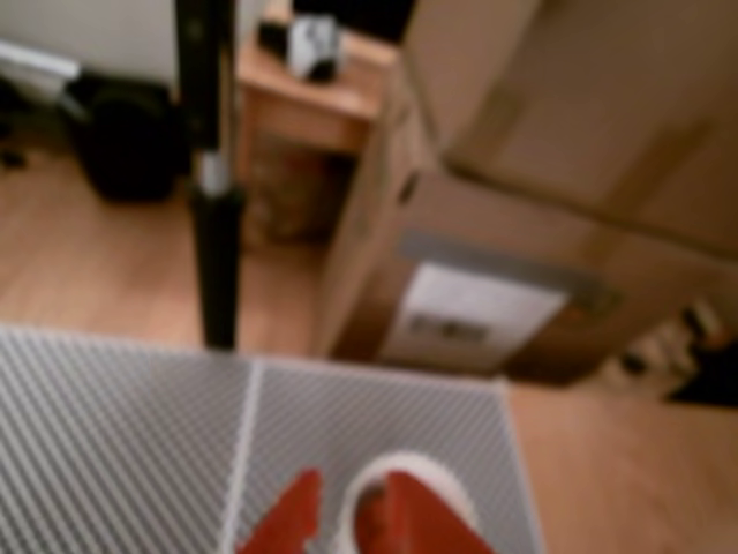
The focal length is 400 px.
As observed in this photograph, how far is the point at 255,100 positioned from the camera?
654 mm

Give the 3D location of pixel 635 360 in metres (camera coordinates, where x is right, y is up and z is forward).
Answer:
(0.747, -0.217, 1.114)

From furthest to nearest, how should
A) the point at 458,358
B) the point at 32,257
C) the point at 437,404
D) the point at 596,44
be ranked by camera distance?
the point at 32,257, the point at 458,358, the point at 437,404, the point at 596,44

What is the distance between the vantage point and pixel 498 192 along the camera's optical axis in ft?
1.281

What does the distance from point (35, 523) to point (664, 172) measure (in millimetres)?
598

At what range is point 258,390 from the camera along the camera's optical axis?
384 mm

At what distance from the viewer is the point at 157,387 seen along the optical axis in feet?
1.172

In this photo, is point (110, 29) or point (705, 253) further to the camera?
point (110, 29)

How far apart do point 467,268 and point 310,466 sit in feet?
0.903

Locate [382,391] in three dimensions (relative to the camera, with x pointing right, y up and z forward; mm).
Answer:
(17, -116, 425)

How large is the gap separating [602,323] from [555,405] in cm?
16.8

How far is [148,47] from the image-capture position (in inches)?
39.07

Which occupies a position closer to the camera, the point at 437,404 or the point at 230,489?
the point at 230,489

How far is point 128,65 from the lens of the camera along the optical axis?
102.1 cm

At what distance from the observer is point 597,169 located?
14.80 inches

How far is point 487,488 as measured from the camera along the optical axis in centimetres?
40.0

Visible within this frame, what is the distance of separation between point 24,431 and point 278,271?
86.3 cm

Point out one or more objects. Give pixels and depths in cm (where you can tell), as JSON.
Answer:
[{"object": "large cardboard box", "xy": [519, 207], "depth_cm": 40.6}, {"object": "cup", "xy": [445, 471]}, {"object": "black pole", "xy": [213, 173]}, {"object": "wooden side table", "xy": [311, 104], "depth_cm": 65.5}, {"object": "grey patterned mat", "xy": [114, 440], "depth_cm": 32.4}]
